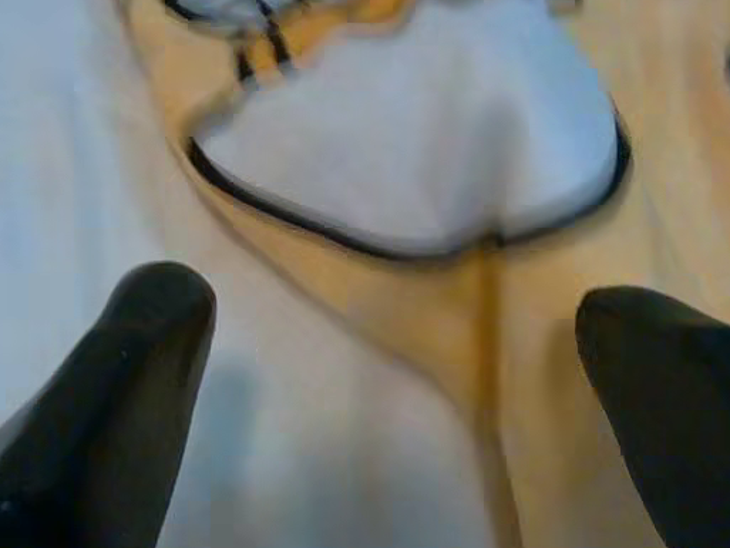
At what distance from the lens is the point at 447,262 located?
5.66 inches

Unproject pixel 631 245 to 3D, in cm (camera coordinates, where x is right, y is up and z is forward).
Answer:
(6.3, 0.7, 13.8)

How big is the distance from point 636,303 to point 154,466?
7.4 cm

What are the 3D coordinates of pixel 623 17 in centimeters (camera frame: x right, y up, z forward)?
(9.7, 9.6, 21.5)

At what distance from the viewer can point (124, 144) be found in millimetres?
179

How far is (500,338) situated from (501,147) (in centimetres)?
4.3

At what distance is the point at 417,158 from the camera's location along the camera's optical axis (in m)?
0.149

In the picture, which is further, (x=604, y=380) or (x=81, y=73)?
(x=81, y=73)

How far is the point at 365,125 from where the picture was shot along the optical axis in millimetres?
158

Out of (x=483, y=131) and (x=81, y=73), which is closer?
(x=483, y=131)

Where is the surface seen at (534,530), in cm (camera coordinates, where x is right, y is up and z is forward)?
(3.4, -5.2, 12.0)

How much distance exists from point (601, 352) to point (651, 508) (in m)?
0.025

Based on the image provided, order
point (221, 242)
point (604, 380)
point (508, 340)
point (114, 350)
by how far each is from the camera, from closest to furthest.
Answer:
point (114, 350) < point (604, 380) < point (508, 340) < point (221, 242)

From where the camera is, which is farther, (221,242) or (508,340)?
(221,242)

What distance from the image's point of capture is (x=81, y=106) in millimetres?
184

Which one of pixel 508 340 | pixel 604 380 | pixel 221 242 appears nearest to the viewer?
pixel 604 380

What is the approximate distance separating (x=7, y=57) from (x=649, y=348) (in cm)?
21.1

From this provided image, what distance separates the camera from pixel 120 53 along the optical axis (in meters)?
0.197

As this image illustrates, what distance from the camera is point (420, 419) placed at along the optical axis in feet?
0.467

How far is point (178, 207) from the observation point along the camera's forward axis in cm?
16.9

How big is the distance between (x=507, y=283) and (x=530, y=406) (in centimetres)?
2.6

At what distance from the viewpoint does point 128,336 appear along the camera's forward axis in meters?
0.074

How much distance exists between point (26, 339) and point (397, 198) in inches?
3.99
